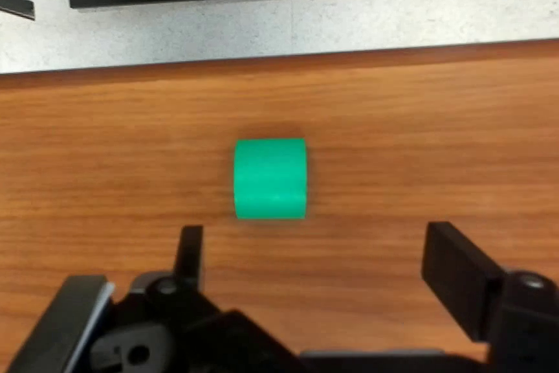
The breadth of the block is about 3.0cm.
